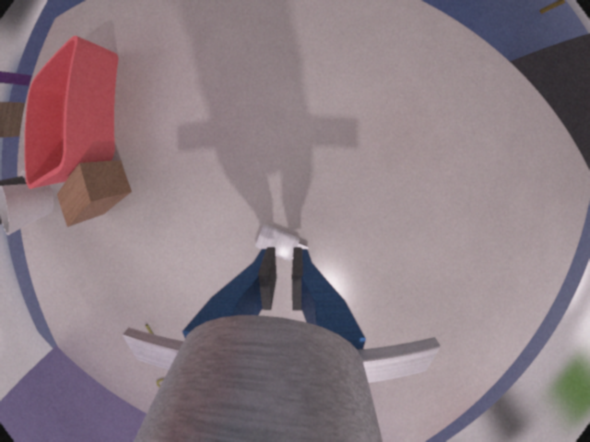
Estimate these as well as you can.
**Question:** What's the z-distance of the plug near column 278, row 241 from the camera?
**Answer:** 173 mm

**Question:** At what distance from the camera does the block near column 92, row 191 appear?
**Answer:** 128 mm

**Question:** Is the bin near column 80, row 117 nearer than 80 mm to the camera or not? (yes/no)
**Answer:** No

